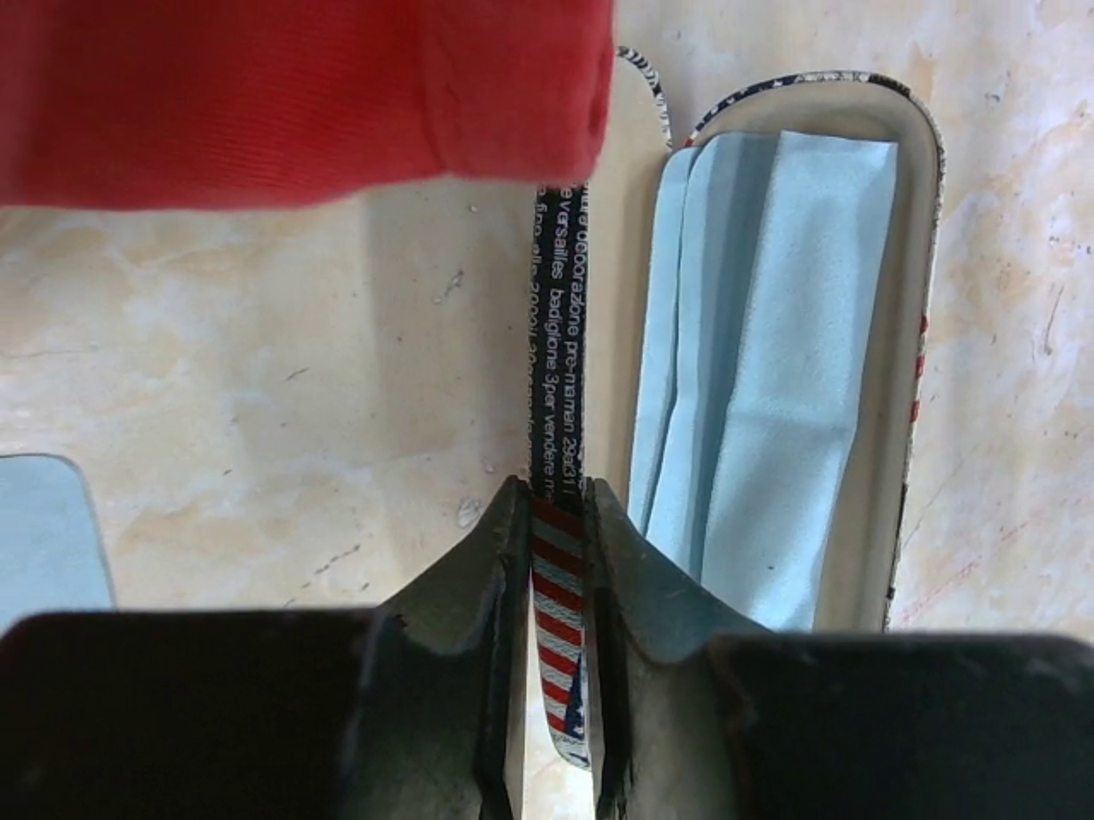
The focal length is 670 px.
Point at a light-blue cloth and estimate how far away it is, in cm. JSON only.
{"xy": [788, 209], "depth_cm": 15.8}
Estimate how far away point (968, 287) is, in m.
0.239
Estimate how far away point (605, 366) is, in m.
0.185
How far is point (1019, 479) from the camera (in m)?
0.269
